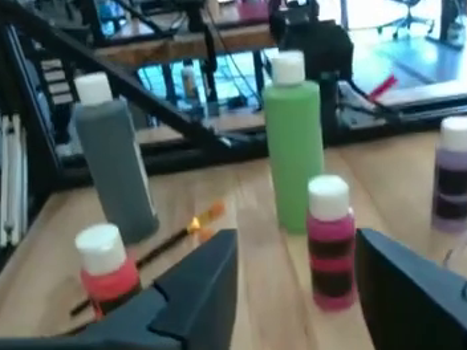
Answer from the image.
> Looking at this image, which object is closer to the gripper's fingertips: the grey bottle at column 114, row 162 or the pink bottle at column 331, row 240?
The pink bottle.
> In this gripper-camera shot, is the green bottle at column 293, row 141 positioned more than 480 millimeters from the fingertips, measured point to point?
No.
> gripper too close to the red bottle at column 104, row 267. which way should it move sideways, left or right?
Right.
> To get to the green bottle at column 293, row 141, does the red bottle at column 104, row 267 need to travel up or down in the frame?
Up.
